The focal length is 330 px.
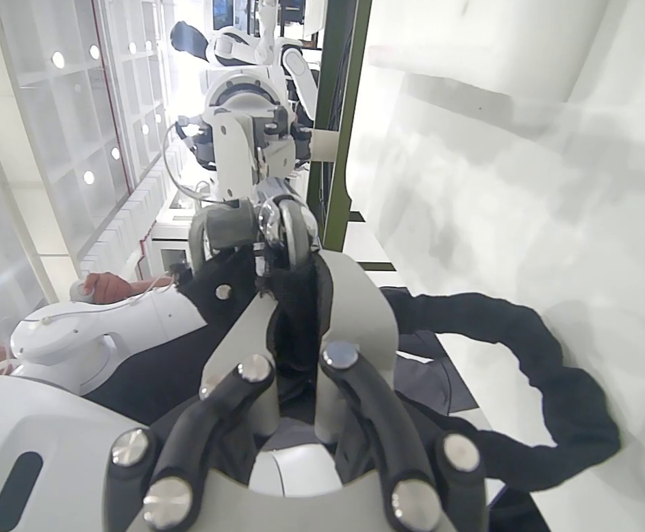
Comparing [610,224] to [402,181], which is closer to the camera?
[610,224]

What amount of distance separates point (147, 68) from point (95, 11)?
110.8 centimetres

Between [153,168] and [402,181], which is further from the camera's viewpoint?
[153,168]

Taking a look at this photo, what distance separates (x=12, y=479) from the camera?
243mm

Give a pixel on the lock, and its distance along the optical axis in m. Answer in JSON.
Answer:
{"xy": [285, 292], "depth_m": 0.114}

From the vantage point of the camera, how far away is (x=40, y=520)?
235mm

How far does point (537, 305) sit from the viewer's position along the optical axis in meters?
0.218

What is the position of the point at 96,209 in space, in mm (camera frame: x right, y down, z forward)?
(-3786, -953, 5207)

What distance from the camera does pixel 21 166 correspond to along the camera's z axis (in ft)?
11.762

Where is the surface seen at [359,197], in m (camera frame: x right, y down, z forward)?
(0.062, -0.116, 0.574)

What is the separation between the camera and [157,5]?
525.4 centimetres

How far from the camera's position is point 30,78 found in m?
3.691

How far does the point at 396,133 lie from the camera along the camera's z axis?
42.9 cm

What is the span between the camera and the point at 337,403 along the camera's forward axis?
0.086 m

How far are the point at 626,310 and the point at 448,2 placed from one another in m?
0.283

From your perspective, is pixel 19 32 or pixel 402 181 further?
pixel 19 32

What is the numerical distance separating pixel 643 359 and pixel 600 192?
0.087 meters

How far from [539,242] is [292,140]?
18.1 centimetres
